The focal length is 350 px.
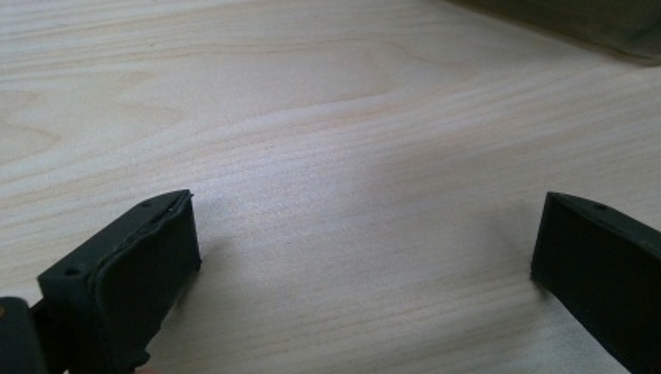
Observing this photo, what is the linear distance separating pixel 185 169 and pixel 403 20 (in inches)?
4.03

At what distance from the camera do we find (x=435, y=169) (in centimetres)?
11.4

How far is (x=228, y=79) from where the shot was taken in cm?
13.1

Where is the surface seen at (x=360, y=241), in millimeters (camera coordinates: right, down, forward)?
(9, 16, 104)

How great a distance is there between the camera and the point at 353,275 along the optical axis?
100 millimetres

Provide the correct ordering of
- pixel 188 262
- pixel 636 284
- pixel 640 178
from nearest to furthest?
pixel 636 284
pixel 188 262
pixel 640 178

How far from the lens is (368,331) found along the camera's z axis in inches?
3.69

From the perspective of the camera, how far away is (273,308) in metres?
0.096

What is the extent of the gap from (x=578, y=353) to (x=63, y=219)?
144 mm

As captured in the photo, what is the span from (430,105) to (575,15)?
7.1 cm

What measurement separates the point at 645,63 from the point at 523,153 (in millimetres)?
69

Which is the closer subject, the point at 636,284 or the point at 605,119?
the point at 636,284

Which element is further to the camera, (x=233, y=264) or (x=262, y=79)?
(x=262, y=79)

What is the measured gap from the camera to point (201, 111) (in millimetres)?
124

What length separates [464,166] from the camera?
4.49 inches

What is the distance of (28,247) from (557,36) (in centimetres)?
20.1

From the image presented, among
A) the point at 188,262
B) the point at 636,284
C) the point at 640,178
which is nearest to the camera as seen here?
the point at 636,284

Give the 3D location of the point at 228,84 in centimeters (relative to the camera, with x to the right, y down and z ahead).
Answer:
(-3.8, -3.8, 13.0)

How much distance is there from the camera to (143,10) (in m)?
0.147

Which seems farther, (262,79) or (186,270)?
(262,79)

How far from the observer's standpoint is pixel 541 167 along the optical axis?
113mm

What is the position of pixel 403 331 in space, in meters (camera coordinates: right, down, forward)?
(0.020, 0.039, 0.093)

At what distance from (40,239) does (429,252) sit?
0.377 feet
